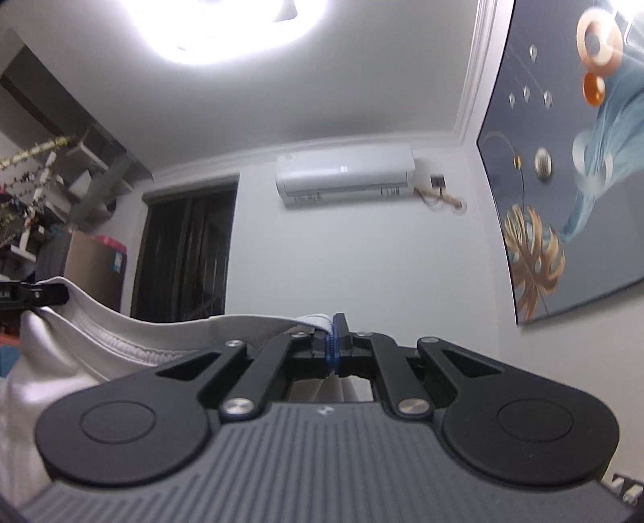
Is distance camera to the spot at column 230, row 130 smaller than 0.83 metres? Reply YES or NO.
NO.

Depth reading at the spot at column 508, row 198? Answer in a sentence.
The spot at column 508, row 198 sits about 1.22 metres away.

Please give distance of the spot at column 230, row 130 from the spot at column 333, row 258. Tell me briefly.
About 1.14 metres.

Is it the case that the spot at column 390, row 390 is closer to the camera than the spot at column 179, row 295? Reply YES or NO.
YES.

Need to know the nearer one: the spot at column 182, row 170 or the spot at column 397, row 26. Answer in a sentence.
The spot at column 397, row 26 is closer to the camera.

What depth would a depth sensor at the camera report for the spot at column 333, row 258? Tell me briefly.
1.62 metres.

